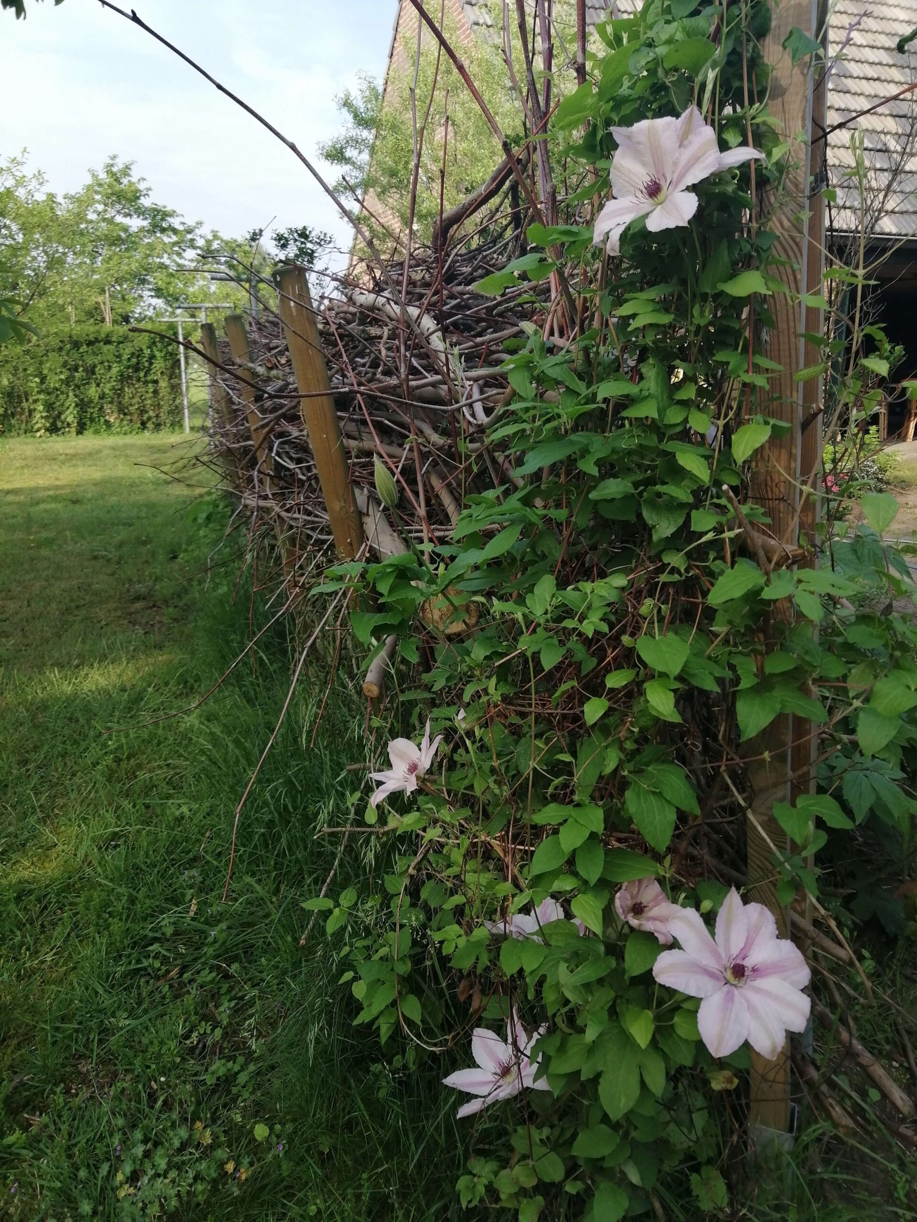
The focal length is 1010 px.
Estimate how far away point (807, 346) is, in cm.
155.1
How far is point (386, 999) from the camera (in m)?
1.77
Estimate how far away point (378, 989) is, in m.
1.80
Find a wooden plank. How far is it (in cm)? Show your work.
Pixel: (319, 409)
Edges: (287, 268), (351, 559)
Span in the image = sqrt((351 - 287)^2 + (559 - 268)^2) = 298 px
Actual span ≈ 68.0 cm
Depth = focal length * actual span / span in the image = 1010 * 68.0 / 298 = 230.5 cm
